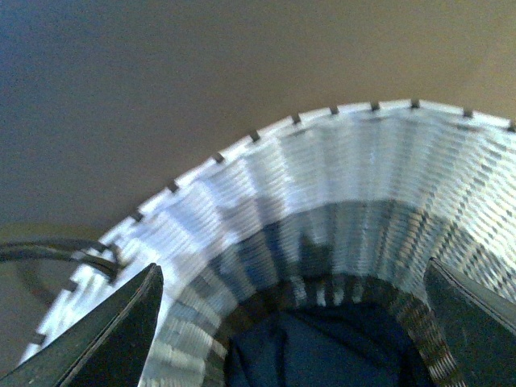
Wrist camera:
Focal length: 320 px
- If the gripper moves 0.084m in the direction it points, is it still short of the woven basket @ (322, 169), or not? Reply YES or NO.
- YES
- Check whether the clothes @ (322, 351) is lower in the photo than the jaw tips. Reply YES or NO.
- YES
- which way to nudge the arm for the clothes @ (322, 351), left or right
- Right
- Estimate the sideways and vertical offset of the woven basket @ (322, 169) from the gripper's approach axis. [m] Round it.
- Right: 0.05m; down: 0.06m
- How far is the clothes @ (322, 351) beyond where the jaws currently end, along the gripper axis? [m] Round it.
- 0.20m
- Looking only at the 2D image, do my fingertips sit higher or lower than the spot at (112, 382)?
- Higher
